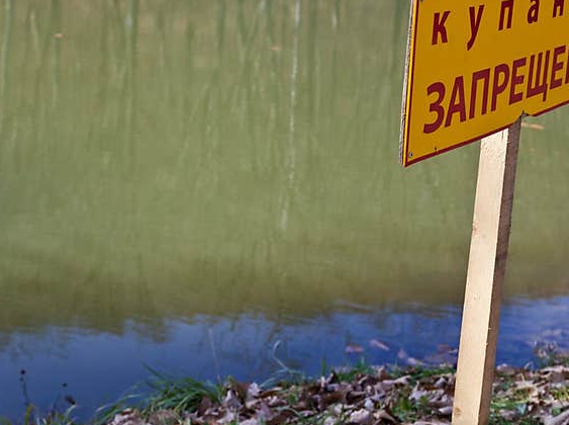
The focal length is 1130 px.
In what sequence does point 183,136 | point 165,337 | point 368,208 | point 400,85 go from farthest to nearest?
1. point 400,85
2. point 183,136
3. point 368,208
4. point 165,337

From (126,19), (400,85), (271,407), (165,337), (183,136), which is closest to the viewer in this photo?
(271,407)

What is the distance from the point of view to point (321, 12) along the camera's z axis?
1710 centimetres

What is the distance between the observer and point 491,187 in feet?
11.3

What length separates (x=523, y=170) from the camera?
9795 millimetres

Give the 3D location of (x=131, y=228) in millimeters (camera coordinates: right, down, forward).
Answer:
(-1075, 110, 7978)

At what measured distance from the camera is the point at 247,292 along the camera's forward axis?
7.08m

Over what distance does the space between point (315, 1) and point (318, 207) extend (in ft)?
33.4

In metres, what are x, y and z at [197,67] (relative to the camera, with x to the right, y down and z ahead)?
(-0.99, -1.66, 12.89)

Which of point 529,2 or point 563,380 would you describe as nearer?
point 529,2

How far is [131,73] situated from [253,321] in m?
6.43

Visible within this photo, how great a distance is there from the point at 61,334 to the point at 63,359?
30 centimetres

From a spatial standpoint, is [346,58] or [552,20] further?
[346,58]

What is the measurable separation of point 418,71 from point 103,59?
10549 millimetres

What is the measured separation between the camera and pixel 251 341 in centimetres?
639

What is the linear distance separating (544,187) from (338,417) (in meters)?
5.12

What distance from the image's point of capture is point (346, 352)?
20.8 ft

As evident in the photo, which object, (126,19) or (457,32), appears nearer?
(457,32)

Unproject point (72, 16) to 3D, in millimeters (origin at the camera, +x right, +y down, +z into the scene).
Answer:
(-2867, -2643, 15252)

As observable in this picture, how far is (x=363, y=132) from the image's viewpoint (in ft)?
35.3

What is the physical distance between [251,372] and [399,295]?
1.47 metres

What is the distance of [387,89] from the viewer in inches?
494

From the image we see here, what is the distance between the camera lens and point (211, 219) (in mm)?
8249
